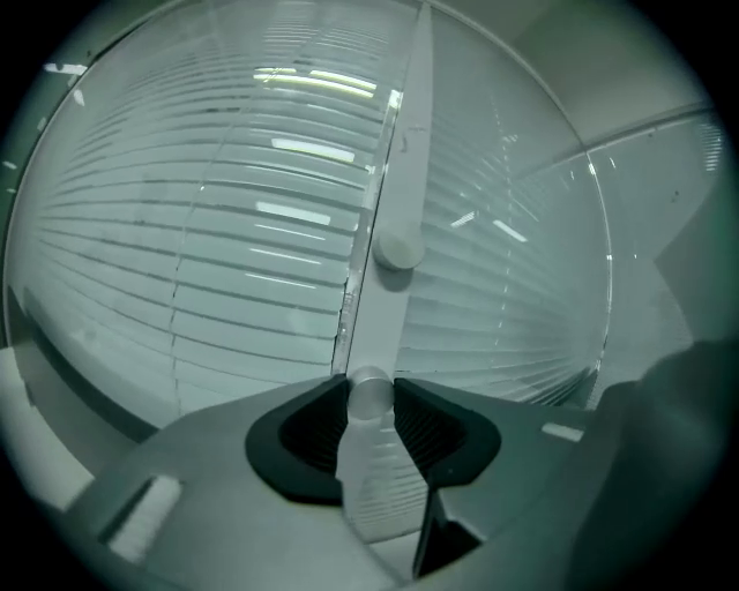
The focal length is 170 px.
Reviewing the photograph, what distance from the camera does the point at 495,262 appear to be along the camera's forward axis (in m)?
0.173

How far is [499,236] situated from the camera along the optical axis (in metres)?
0.174

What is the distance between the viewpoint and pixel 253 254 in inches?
4.39

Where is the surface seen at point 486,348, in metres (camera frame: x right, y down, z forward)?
(0.134, 0.063, 0.173)

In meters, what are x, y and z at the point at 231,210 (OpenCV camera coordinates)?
(-0.104, -0.062, 0.105)

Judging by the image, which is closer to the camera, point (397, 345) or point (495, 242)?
point (397, 345)

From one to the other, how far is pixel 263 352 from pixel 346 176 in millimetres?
154

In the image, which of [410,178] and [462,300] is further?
[462,300]

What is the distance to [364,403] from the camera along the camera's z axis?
0.328ft

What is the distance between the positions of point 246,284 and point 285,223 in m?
0.053

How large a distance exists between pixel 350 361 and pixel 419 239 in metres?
0.090

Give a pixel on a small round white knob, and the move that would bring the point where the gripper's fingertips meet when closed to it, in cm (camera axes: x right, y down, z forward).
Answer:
[371, 393], offset (-0.7, 1.0, -0.9)

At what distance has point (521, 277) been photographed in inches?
7.41

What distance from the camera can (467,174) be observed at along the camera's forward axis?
6.26 inches

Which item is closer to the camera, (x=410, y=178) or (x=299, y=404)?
(x=299, y=404)

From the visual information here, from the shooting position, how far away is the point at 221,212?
10.3 centimetres

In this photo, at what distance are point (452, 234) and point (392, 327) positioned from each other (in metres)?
0.109

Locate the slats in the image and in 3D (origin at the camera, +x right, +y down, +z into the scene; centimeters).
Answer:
[232, 232], at (-10.1, -4.5, 10.6)

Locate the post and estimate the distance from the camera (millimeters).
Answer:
(400, 140), 111 millimeters

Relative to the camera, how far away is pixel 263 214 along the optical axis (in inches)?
4.41
